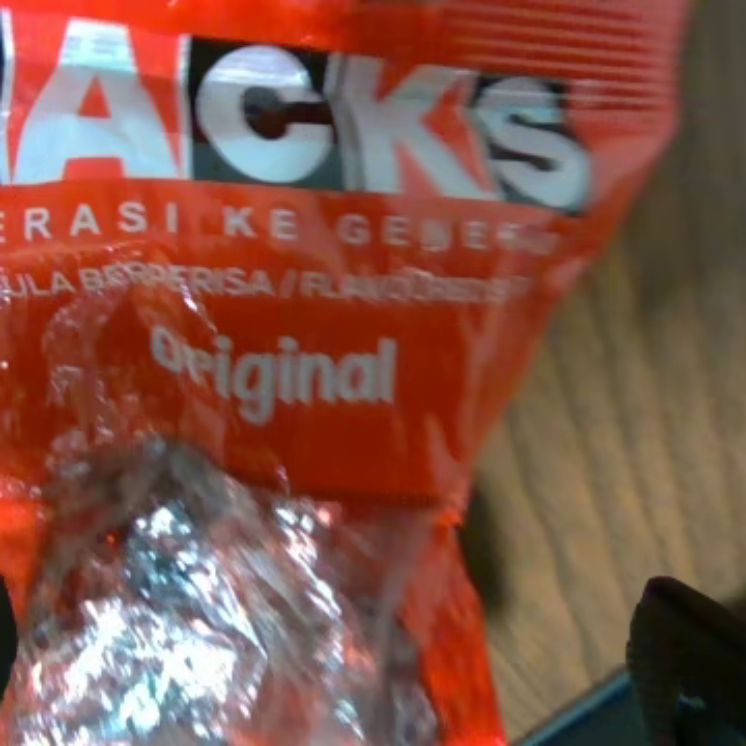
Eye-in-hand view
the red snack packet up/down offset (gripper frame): Up by 54 mm.
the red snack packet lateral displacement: Left by 10 mm.
